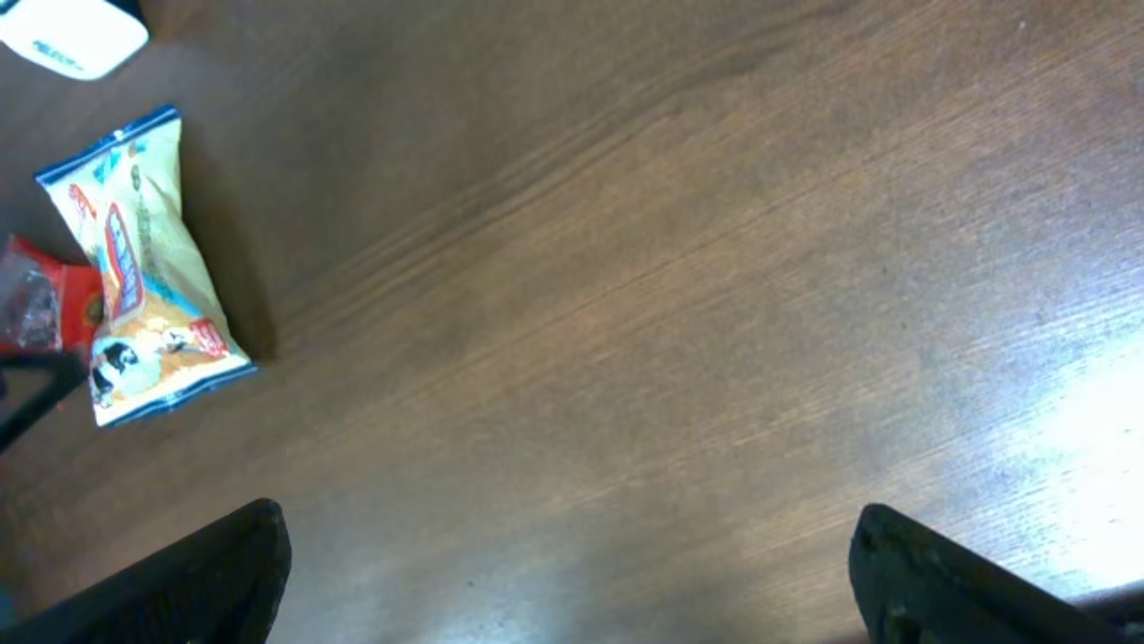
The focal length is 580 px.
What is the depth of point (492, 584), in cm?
38.0
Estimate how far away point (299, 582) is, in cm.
43.6
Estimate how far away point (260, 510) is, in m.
0.09
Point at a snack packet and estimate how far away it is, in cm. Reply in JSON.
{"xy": [168, 356], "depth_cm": 41.4}
